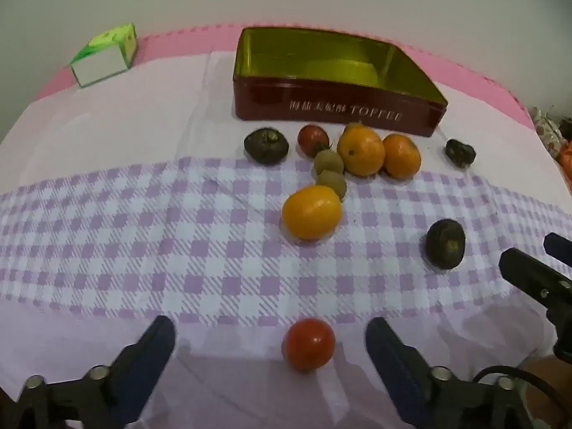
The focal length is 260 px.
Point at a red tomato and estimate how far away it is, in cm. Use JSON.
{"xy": [308, 344], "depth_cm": 12.8}
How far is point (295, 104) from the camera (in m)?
0.21
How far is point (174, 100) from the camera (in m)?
0.25
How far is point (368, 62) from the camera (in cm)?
29.9
